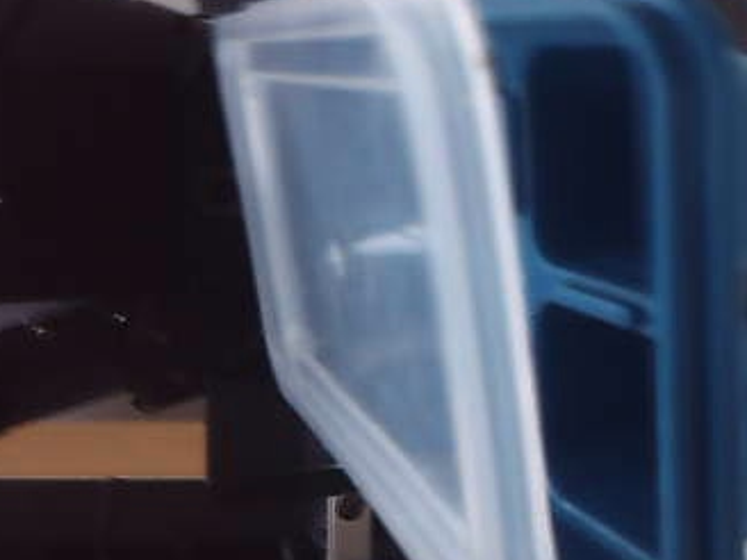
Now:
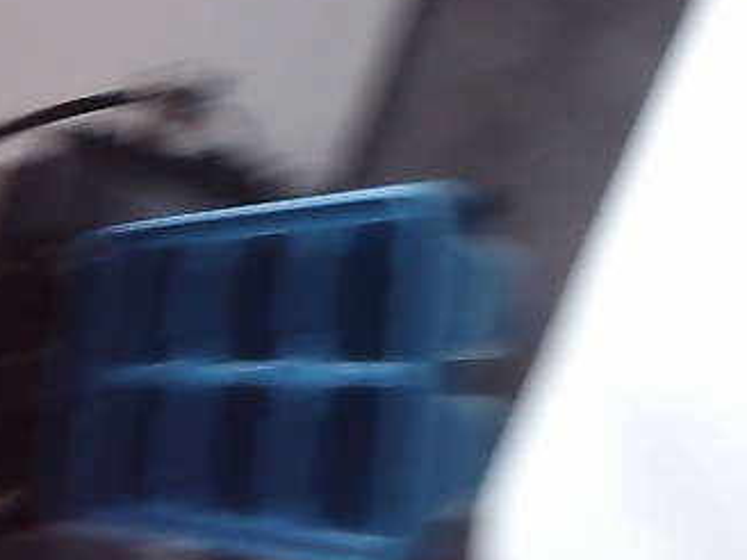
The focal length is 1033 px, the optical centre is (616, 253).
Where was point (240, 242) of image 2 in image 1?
moved
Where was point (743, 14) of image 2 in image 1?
out of view
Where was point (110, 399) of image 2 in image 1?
moved
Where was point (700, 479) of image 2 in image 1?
out of view
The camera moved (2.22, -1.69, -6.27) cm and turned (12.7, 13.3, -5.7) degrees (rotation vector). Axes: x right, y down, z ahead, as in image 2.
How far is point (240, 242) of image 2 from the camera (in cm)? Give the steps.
Match in image 1: it moved, so can't triangulate
Estimated depth ≈ 20.4 cm
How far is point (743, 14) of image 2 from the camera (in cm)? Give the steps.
Match in image 1: out of view, so can't triangulate
Estimated depth ≈ 52.3 cm
